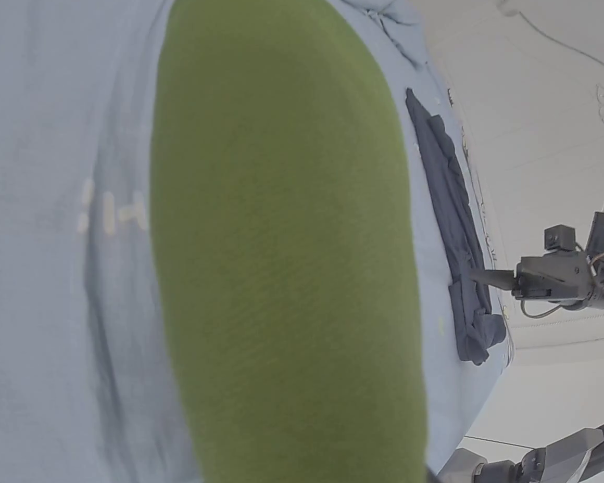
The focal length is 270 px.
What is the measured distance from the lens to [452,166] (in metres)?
0.62

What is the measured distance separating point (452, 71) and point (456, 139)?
392 mm

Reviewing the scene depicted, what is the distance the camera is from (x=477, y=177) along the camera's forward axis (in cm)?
82.5

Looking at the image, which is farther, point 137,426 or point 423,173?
point 423,173

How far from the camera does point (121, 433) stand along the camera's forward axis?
0.12m

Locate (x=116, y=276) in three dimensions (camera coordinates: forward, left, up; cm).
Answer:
(14.8, 11.5, -2.2)

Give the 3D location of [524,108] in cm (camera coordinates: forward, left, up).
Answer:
(69.4, -77.5, 46.8)

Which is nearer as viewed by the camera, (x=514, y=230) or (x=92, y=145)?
(x=92, y=145)

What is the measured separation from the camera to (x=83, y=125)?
0.14 metres

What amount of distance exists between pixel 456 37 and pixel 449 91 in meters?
0.29

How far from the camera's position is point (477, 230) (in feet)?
2.36

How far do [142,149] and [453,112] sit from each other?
3.578ft

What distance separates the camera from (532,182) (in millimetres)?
687

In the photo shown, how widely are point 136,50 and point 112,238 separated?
16.2 cm

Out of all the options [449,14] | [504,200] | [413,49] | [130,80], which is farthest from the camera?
[449,14]

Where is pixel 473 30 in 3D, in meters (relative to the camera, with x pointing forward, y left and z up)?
(0.822, -0.720, 0.906)

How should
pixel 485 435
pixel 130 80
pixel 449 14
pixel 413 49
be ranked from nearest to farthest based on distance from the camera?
pixel 130 80 < pixel 485 435 < pixel 413 49 < pixel 449 14

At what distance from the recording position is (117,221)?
0.506 ft

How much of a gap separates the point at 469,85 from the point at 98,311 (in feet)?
4.13

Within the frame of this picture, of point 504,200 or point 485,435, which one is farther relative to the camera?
point 504,200

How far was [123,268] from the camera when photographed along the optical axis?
152 millimetres

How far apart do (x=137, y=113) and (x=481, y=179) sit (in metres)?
1.01

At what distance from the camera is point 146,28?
183 mm
